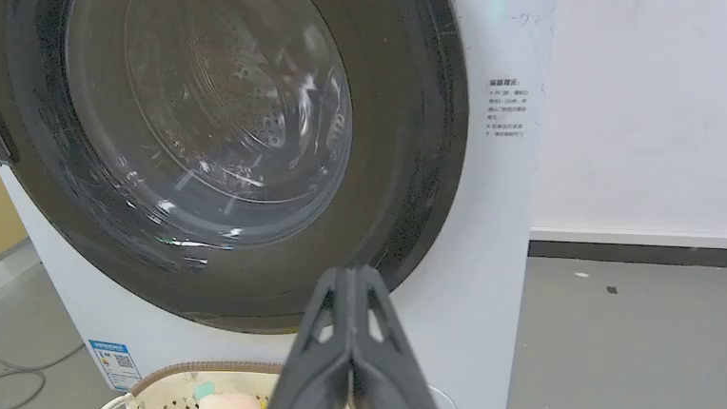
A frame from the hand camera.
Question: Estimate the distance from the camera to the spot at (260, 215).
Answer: about 20.5 inches

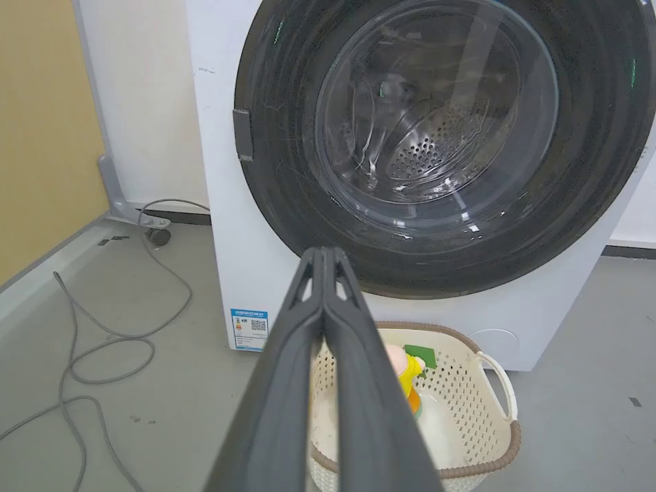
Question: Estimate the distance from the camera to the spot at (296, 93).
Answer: about 15.5 inches

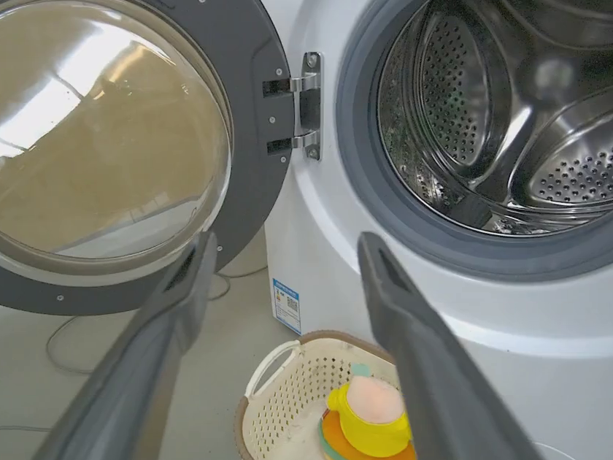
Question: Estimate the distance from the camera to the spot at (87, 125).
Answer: about 13.1 inches

